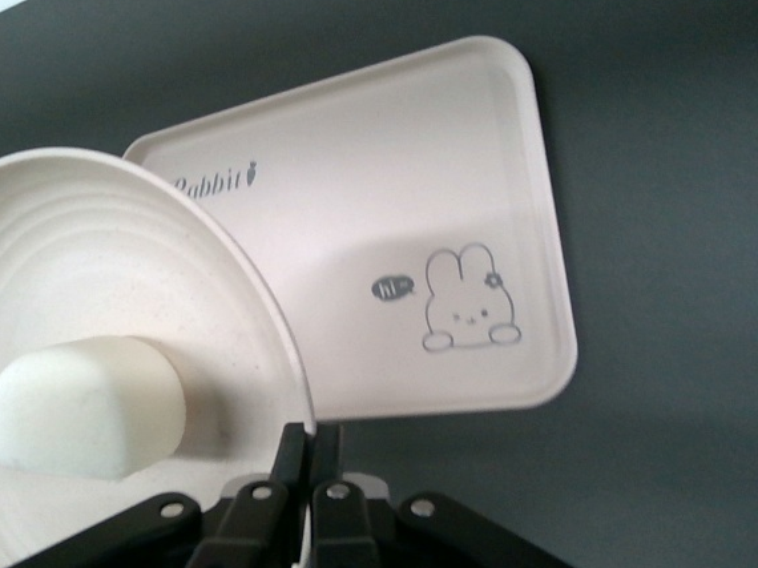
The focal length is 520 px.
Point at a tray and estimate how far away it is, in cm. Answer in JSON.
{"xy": [414, 185], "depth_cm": 32.9}
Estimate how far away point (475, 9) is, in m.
0.316
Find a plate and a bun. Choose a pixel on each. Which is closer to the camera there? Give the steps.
Plate: pixel (79, 250), depth: about 18.8 cm
Bun: pixel (87, 405), depth: about 15.4 cm
Depths: 15.4 < 18.8
Closer to the camera: bun
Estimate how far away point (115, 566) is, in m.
0.096
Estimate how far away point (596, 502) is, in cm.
29.5
